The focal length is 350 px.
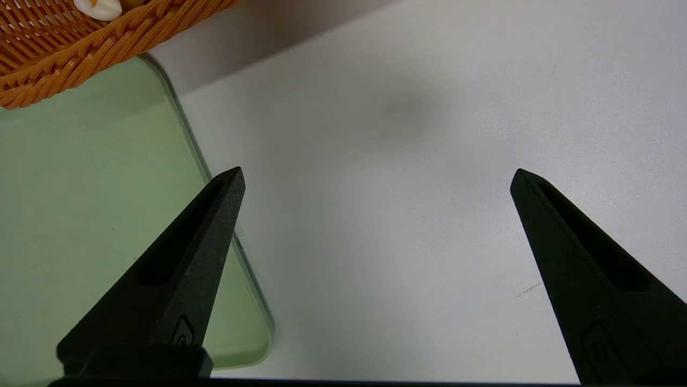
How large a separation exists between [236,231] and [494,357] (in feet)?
0.720

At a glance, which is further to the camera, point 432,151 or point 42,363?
point 42,363

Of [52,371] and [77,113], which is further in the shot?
[52,371]

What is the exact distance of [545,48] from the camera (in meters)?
0.196

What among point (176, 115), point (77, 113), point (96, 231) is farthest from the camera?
point (96, 231)

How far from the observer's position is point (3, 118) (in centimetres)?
29.2

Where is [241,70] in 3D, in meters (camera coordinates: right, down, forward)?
(-0.072, -0.085, 0.237)

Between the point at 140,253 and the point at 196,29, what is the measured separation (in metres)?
0.193

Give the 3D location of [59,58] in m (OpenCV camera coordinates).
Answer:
(-0.139, -0.066, 0.167)

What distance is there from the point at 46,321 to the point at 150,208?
202 mm

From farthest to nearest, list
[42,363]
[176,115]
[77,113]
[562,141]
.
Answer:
[42,363] > [77,113] > [176,115] > [562,141]

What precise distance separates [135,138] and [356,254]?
0.193m

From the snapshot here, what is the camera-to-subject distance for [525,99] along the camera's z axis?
0.206 meters

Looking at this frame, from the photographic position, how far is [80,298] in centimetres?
33.6

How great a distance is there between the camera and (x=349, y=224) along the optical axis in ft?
0.832

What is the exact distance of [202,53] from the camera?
240 millimetres

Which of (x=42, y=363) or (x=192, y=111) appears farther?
(x=42, y=363)

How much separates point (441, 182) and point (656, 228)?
0.131 meters

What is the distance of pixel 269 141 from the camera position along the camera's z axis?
24.8cm

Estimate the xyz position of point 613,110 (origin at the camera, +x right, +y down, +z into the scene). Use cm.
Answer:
(15.3, -4.9, 19.8)

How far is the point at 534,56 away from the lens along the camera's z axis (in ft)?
0.651

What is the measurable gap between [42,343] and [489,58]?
50.2 cm

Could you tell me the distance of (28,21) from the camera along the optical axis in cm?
21.1
